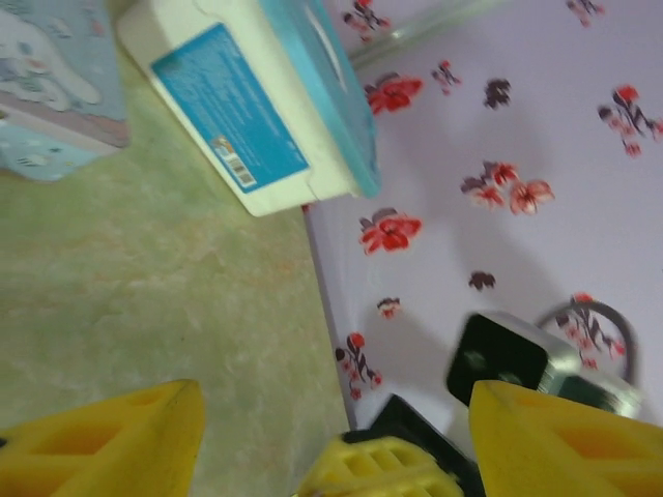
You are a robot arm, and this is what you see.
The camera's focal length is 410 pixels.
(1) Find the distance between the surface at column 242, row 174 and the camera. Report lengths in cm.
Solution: About 51.8 cm from the camera.
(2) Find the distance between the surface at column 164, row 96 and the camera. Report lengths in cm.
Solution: About 45.9 cm from the camera.
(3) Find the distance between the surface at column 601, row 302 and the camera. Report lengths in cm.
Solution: About 61.4 cm from the camera.
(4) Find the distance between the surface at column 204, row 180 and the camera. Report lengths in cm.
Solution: About 49.6 cm from the camera.
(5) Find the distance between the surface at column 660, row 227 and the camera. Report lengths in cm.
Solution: About 60.1 cm from the camera.
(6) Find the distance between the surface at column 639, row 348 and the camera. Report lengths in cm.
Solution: About 58.7 cm from the camera.
